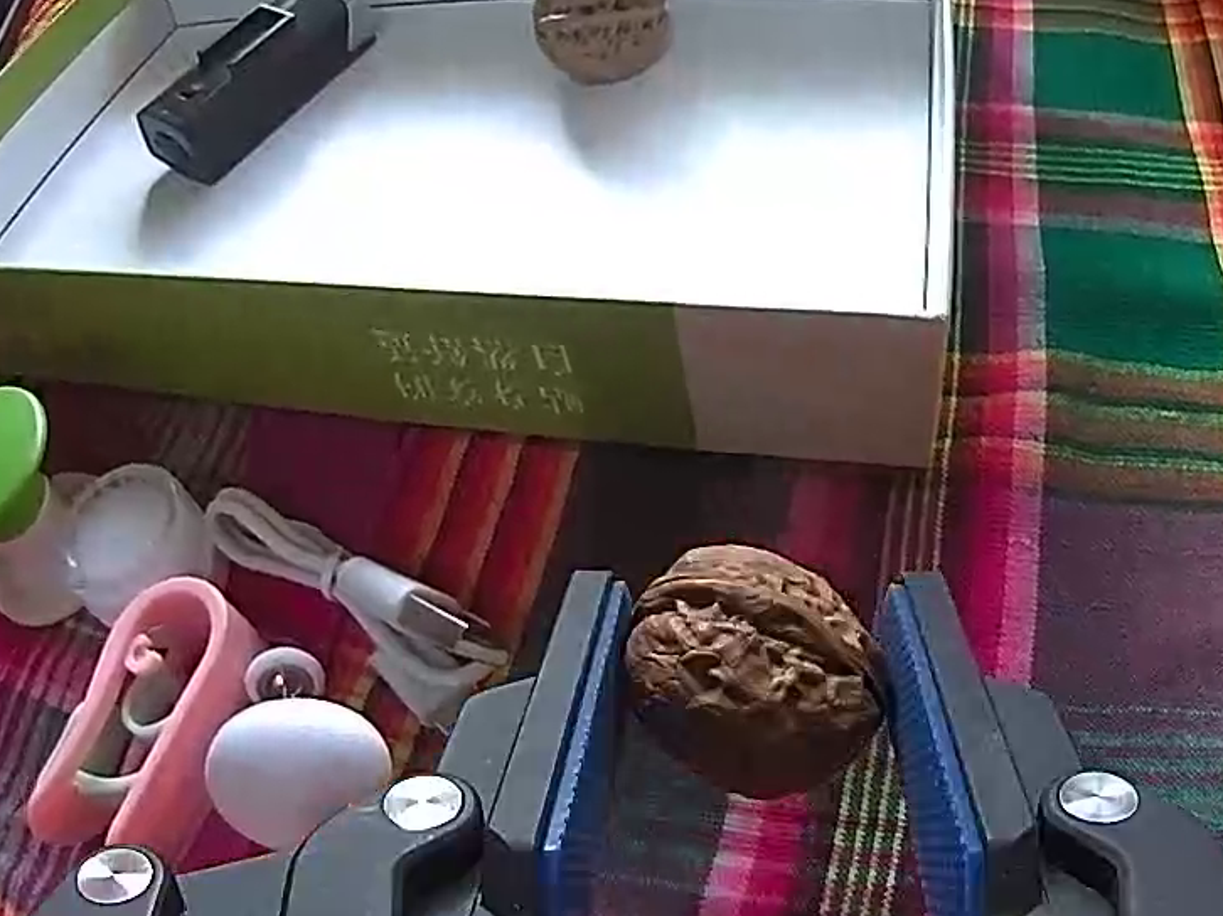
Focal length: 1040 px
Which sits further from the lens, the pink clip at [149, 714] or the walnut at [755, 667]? the pink clip
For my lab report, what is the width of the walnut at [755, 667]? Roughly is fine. 3 cm
